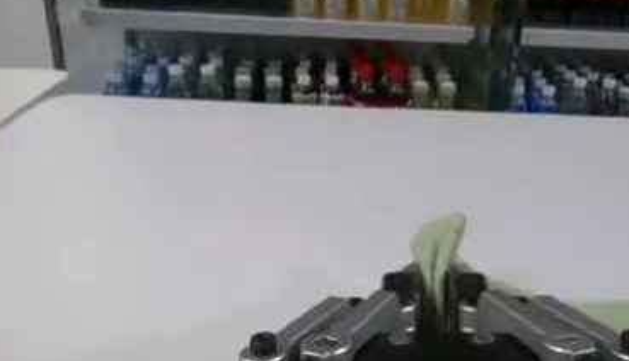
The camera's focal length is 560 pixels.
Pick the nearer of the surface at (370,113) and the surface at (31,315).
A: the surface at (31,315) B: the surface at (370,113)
A: the surface at (31,315)
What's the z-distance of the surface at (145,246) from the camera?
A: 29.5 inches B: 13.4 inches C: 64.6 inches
B: 13.4 inches
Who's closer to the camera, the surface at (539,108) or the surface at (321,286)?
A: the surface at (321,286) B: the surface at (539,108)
A: the surface at (321,286)
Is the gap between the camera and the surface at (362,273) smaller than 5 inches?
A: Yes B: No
B: No
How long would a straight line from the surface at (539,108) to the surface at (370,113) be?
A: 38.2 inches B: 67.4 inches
A: 38.2 inches
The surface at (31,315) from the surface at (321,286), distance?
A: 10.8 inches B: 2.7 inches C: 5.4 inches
C: 5.4 inches
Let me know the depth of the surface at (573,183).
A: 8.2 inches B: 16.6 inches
B: 16.6 inches
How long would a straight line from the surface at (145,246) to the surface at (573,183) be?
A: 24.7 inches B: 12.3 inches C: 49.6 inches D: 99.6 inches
B: 12.3 inches
